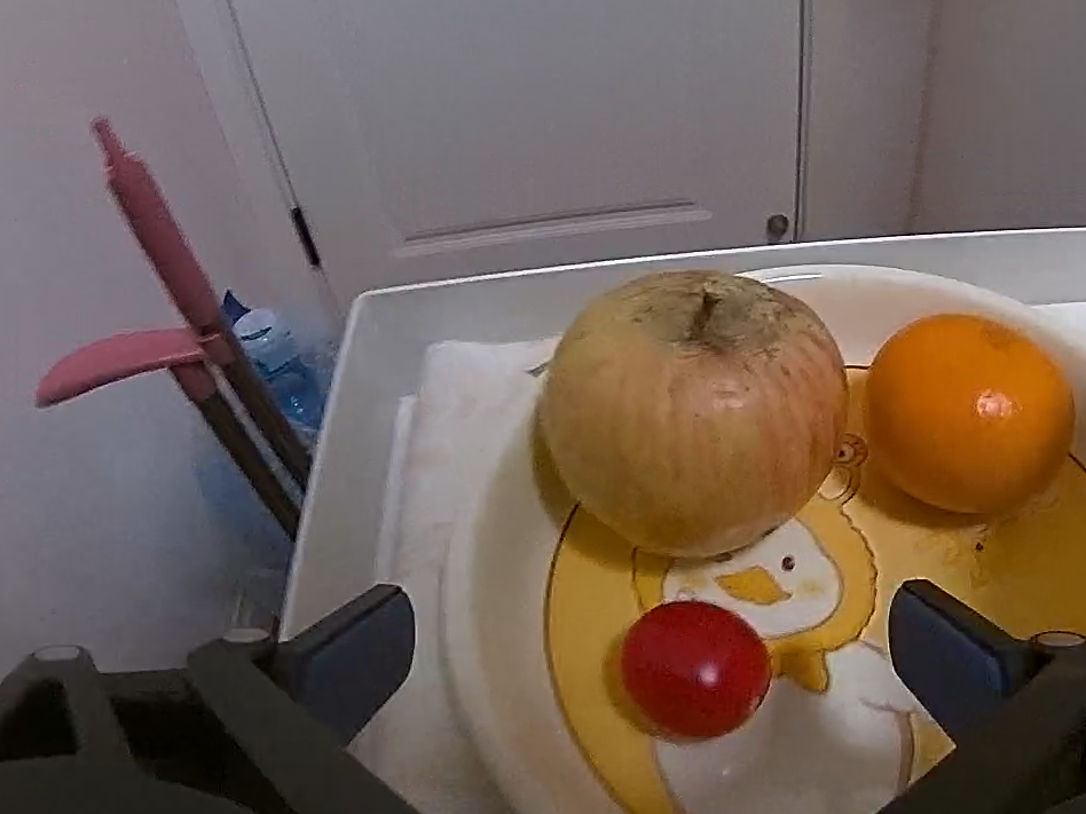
**Question:** Width of the small red fruit near (692, 665) greater than 2 cm?
[1] Yes
[2] No
**Answer:** [1]

**Question:** Could you estimate how far the orange near (972, 417) is from the camera?
[1] 19.9 cm
[2] 9.2 cm
[3] 94.3 cm
[4] 43.4 cm
**Answer:** [1]

